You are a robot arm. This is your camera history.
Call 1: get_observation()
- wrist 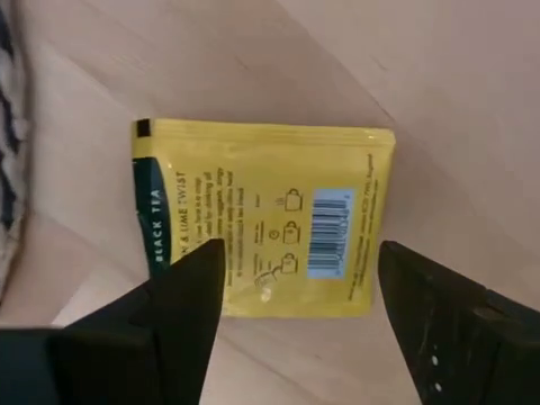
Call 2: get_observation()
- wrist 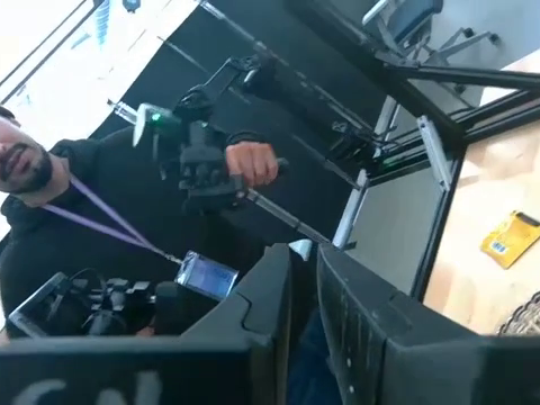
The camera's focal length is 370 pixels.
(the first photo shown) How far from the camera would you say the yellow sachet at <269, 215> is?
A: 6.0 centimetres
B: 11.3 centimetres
B
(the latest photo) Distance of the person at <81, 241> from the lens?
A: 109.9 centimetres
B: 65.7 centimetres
B
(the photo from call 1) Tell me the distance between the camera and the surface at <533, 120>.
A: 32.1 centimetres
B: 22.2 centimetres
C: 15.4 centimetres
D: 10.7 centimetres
D
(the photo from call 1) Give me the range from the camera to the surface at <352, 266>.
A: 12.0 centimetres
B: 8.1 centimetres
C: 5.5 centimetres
A
